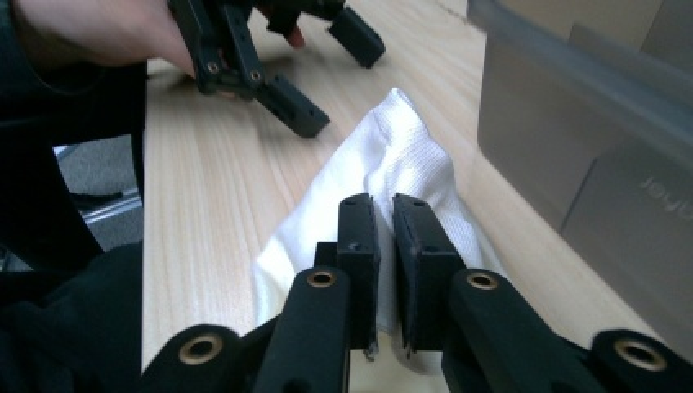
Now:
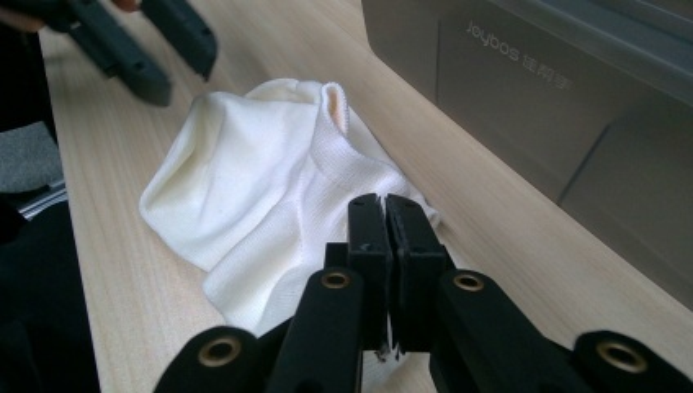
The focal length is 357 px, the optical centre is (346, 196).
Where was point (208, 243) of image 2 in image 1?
hidden
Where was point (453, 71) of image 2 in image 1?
[598, 212]
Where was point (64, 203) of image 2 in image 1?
[136, 247]
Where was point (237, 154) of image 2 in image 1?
hidden
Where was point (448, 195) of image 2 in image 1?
hidden
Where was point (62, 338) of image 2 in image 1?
out of view
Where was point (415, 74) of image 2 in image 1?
[537, 193]
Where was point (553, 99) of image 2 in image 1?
out of view
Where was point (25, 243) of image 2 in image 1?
[95, 283]
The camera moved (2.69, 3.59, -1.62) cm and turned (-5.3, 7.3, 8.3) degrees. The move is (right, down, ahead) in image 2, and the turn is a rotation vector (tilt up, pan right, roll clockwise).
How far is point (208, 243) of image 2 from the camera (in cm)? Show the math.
Match in image 1: hidden, so can't triangulate
Depth ≈ 14.7 cm
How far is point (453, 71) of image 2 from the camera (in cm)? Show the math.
Match in image 1: (598, 212)
Lens distortion: small
With the camera's turn undone = (598, 212) rotated by (5.3, -7.3, -8.3) degrees = (534, 148)
Shift in x = 534 - 453 = 81 px
Pixels from centre = 534 - 346 = 188 px
Depth = (focal length * move right - pixels from centre * move ahead) / shift = (357 * 2.69 - 188 * (-1.62)) / 81 = (960.33 - (-304.56)) / 81 = 1264.89 / 81 = 15.6 cm
